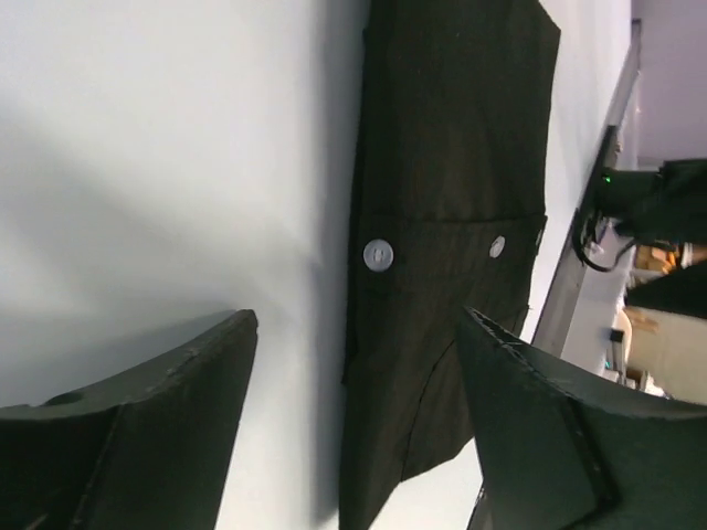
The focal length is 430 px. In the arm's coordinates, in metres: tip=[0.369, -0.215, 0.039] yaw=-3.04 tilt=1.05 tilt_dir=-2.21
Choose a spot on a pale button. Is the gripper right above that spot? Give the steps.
Pale button: at (379, 251)
Going straight down, the gripper lands at: (296, 301)
Offset right in the picture ~ 0.020 m
Offset up in the picture ~ 0.019 m
Picture right, in the arm's axes = (cos(yaw), sin(yaw)) = (cos(-3.04), sin(-3.04)) = (-0.995, -0.101)
Picture up, in the arm's axes = (-sin(yaw), cos(yaw)) = (0.101, -0.995)
Move = offset right * picture right + offset up * picture up = 0.020 * (-0.995, -0.101) + 0.019 * (0.101, -0.995) = (-0.018, -0.021) m
Goal = tip + move = (0.369, -0.215) + (-0.018, -0.021) = (0.351, -0.236) m
Length of the move = sqrt((-0.018)**2 + (-0.021)**2) = 0.028 m
Lined up (within 0.02 m)? 0.028 >= 0.02, so no
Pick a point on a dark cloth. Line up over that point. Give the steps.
Dark cloth: at (460, 71)
Going straight down, the gripper lands at: (296, 301)
Offset right in the picture ~ 0.068 m
Offset up in the picture ~ 0.091 m
Picture right, in the arm's axes = (cos(yaw), sin(yaw)) = (cos(-3.04), sin(-3.04)) = (-0.995, -0.101)
Picture up, in the arm's axes = (-sin(yaw), cos(yaw)) = (0.101, -0.995)
Move = offset right * picture right + offset up * picture up = 0.068 * (-0.995, -0.101) + 0.091 * (0.101, -0.995) = (-0.058, -0.097) m
Goal = tip + move = (0.369, -0.215) + (-0.058, -0.097) = (0.311, -0.312) m
Length of the move = sqrt((-0.058)**2 + (-0.097)**2) = 0.113 m
Lined up already (within 0.02 m)? 0.113 >= 0.02, so no
